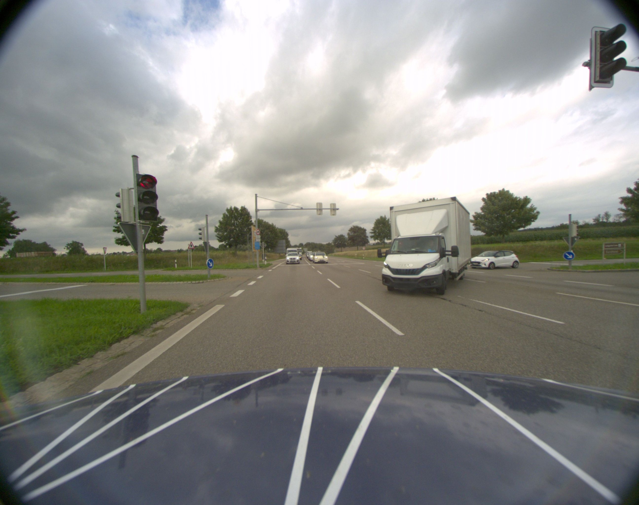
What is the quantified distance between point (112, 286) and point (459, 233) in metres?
17.1

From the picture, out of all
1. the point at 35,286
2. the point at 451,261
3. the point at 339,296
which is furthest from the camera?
the point at 35,286

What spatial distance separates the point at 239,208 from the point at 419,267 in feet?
143

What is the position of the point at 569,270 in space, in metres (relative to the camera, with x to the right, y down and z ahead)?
(16.83, 1.07, 15.17)

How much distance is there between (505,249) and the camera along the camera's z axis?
94.7ft

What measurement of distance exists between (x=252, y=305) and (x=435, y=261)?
6.40m

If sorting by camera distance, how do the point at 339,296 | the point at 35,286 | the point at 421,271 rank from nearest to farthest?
the point at 421,271, the point at 339,296, the point at 35,286

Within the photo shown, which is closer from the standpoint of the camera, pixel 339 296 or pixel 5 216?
pixel 339 296

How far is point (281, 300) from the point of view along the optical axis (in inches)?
309

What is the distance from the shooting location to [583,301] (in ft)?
22.7

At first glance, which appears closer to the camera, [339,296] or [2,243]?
[339,296]

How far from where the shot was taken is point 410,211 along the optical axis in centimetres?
991

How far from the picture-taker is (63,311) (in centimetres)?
580

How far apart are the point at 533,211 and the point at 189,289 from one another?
47.9 meters

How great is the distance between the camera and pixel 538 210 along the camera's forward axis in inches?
1353

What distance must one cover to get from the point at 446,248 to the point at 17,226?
144 ft

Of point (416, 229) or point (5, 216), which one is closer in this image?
point (416, 229)

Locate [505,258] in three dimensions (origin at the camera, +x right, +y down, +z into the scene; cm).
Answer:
(1484, 26, 1798)

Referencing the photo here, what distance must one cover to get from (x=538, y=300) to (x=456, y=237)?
10.4ft

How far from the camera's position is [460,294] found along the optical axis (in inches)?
334

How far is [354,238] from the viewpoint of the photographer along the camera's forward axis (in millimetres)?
79965

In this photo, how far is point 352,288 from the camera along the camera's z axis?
397 inches

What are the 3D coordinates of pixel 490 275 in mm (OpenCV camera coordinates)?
(10826, 1295, 14323)
